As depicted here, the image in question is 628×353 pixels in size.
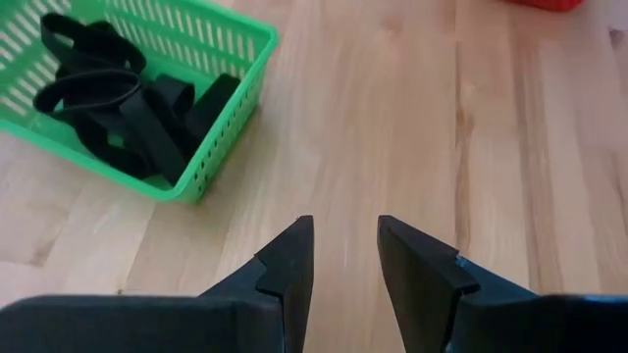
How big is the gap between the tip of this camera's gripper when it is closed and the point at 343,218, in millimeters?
90

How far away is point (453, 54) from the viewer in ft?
0.845

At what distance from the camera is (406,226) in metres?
0.097

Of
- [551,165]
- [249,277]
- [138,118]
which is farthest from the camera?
[551,165]

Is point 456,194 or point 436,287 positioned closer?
point 436,287

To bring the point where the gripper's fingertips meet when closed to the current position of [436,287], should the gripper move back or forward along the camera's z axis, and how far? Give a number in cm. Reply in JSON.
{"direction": "back", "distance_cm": 4.4}

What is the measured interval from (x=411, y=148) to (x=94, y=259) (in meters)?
0.208

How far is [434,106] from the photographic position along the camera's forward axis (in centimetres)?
23.7

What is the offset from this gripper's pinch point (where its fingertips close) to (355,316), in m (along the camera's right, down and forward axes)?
(0.012, 0.058, 0.069)

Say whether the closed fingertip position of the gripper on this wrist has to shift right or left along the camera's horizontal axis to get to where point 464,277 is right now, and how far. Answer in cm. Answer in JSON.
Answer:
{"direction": "right", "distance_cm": 2.0}

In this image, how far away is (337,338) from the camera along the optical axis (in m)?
0.173

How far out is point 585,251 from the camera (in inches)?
8.02

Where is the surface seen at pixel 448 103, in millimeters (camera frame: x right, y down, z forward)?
(100, -58, 239)

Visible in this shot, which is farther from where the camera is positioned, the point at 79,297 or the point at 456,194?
the point at 456,194

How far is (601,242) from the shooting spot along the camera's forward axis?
207 millimetres

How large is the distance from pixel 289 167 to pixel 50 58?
0.167m

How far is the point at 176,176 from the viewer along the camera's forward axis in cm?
17.3

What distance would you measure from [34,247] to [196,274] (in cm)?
9.2

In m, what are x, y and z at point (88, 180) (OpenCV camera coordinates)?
(-0.141, 0.001, 0.195)

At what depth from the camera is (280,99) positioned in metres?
0.228

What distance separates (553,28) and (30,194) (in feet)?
1.368

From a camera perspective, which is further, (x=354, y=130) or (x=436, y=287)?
(x=354, y=130)

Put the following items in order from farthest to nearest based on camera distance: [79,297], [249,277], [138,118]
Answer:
[138,118] > [249,277] > [79,297]

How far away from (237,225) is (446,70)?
19.8 centimetres

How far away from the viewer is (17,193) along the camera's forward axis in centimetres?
18.8

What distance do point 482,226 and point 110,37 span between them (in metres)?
0.266

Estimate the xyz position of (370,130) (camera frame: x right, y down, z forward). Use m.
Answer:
(0.038, -0.034, 0.224)
